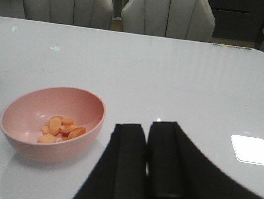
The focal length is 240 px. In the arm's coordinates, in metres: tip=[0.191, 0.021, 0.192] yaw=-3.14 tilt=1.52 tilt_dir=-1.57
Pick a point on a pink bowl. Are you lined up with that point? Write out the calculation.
Pink bowl: at (54, 152)
Going straight down, the gripper lands at: (147, 141)
Gap right in the image: about -0.099 m
Gap up in the image: about 0.130 m (as if seen from straight overhead; perspective puts the point's pixel below the landing spot)
Image right, in the arm's axes = (cos(yaw), sin(yaw)) = (cos(-3.14), sin(-3.14)) = (-1.000, -0.002)
Image up, in the arm's axes = (-sin(yaw), cos(yaw)) = (0.002, -1.000)
Move = gap right * image right + gap up * image up = -0.099 * (-1.000, -0.002) + 0.130 * (0.002, -1.000) = (0.099, -0.130) m
Goal = tip + move = (0.191, 0.021) + (0.099, -0.130) = (0.290, -0.109) m
Distance to move = sqrt(0.099^2 + (-0.130)^2) = 0.163 m
Lined up (within 0.02 m)? 0.163 >= 0.02, so no
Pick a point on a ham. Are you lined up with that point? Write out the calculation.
Ham: at (61, 129)
Going straight down, the gripper lands at: (147, 141)
Gap right in the image: about -0.117 m
Gap up in the image: about 0.204 m
Image right, in the arm's axes = (cos(yaw), sin(yaw)) = (cos(-3.14), sin(-3.14)) = (-1.000, -0.002)
Image up, in the arm's axes = (-sin(yaw), cos(yaw)) = (0.002, -1.000)
Move = gap right * image right + gap up * image up = -0.117 * (-1.000, -0.002) + 0.204 * (0.002, -1.000) = (0.117, -0.204) m
Goal = tip + move = (0.191, 0.021) + (0.117, -0.204) = (0.308, -0.183) m
Distance to move = sqrt(0.117^2 + (-0.204)^2) = 0.235 m
Lined up (within 0.02 m)? 0.235 >= 0.02, so no
